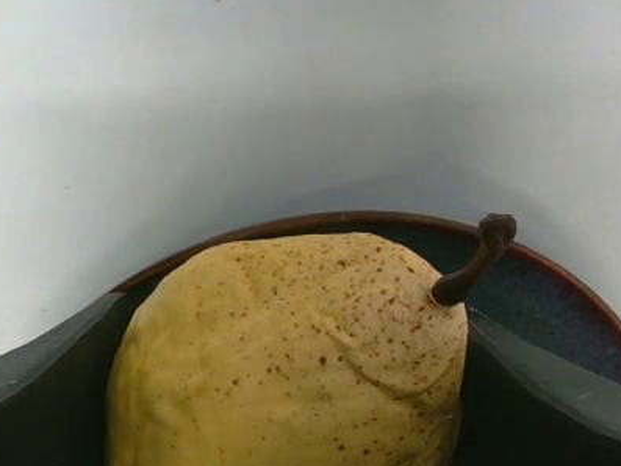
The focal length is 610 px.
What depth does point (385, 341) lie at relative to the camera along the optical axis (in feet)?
0.33

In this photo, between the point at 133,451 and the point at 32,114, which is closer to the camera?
the point at 133,451

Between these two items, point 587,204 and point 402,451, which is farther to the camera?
point 587,204

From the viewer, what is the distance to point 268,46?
0.535ft

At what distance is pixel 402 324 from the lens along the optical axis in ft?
0.34

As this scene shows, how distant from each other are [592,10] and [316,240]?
116 mm

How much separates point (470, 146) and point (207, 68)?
0.256 feet

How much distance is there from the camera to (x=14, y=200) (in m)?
0.17

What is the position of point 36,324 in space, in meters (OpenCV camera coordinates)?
(-0.081, 0.027, 0.176)

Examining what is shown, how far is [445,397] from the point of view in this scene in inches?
4.14

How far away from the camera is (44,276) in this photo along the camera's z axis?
17.2 cm

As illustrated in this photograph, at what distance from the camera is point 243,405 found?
94 mm

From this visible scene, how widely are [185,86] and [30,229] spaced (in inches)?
2.34

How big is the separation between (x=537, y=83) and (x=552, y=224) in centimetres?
4.3

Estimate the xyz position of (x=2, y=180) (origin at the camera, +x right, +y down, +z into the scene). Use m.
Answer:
(-0.085, -0.015, 0.163)

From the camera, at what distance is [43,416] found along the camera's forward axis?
0.313 feet

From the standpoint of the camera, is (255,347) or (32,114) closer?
(255,347)
